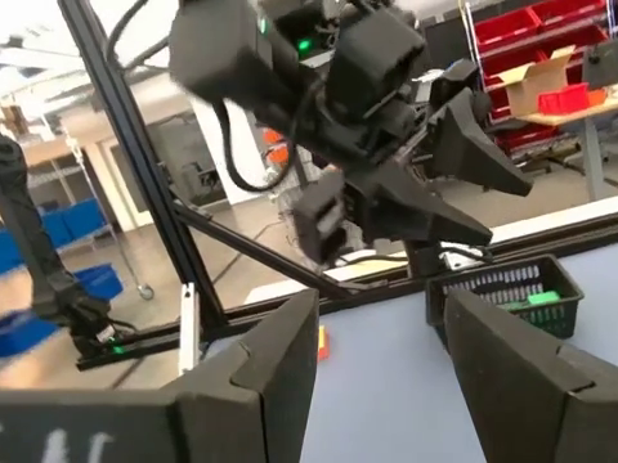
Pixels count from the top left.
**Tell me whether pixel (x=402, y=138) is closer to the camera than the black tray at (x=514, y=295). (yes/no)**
Yes

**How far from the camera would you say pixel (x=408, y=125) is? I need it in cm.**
About 26.6cm from the camera.

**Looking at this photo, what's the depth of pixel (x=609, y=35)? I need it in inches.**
It's roughly 132.6in from the lens.

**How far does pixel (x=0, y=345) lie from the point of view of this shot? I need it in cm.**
That's 278.6cm.

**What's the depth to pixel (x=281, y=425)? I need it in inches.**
Its depth is about 2.7in.

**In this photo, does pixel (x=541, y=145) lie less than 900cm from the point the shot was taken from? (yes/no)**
Yes

